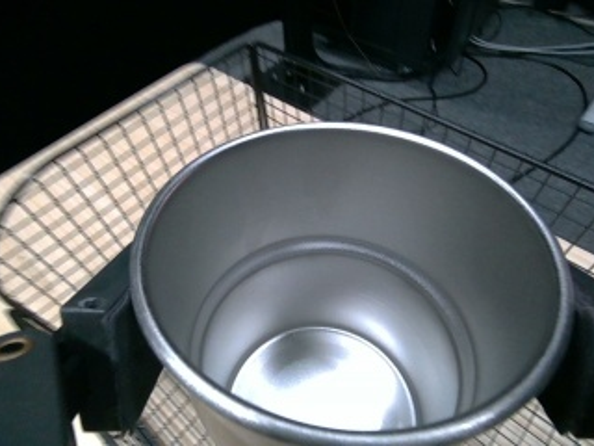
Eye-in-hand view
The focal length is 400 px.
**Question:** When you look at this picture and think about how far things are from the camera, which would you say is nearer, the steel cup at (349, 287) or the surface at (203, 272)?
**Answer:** The surface at (203, 272) sits closer.

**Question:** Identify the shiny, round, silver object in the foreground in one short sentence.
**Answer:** It is an empty metal cup.

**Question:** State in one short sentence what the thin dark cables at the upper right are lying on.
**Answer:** The cables are lying on the grey carpeted floor.

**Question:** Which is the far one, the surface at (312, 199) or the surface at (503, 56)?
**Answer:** The surface at (503, 56).

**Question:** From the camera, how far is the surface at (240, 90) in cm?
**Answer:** Close to 50 cm.

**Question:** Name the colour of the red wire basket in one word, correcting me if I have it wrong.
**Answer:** Black

